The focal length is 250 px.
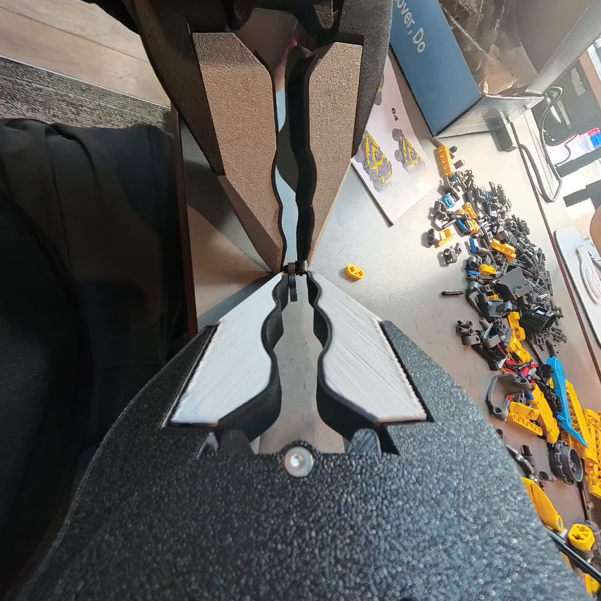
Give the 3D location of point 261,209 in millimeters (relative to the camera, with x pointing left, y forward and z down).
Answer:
(18, 116, -42)

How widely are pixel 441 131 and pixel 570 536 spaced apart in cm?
36.4

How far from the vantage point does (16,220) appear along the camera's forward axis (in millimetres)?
134

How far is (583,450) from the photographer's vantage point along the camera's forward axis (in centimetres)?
27.0

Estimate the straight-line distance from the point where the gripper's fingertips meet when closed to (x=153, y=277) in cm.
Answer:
14.1

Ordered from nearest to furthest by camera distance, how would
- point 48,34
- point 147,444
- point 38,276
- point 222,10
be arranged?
point 147,444 < point 222,10 < point 38,276 < point 48,34

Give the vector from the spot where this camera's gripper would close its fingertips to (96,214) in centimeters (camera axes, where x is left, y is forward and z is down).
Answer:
(16.0, 4.6, -5.4)

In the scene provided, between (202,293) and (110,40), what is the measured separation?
1.242 m

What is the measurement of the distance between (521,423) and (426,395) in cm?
26.2

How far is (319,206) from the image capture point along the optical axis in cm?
12.7

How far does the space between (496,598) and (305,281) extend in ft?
0.467

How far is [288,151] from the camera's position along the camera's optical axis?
147mm

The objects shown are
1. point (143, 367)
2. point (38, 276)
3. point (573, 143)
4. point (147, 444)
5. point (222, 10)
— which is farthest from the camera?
point (573, 143)

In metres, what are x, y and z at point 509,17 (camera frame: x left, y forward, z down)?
(-0.251, 0.303, -0.340)

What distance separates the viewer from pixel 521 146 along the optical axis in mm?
471

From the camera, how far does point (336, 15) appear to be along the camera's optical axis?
94 millimetres

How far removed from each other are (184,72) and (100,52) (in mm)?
1180

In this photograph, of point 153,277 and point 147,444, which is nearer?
point 147,444

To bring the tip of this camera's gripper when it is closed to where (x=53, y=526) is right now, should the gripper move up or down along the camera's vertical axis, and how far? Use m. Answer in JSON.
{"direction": "down", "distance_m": 0.136}

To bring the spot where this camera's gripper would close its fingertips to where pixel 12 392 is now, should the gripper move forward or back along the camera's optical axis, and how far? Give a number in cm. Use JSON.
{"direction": "back", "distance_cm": 5.4}

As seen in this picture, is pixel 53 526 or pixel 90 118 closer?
pixel 53 526

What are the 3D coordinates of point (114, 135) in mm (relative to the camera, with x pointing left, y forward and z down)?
(171, 232, -152)

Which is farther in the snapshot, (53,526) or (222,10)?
(53,526)

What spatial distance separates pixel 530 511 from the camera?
48mm

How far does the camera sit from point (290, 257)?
163 millimetres

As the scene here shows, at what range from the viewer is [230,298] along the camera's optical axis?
0.454 ft

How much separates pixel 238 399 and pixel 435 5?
405mm
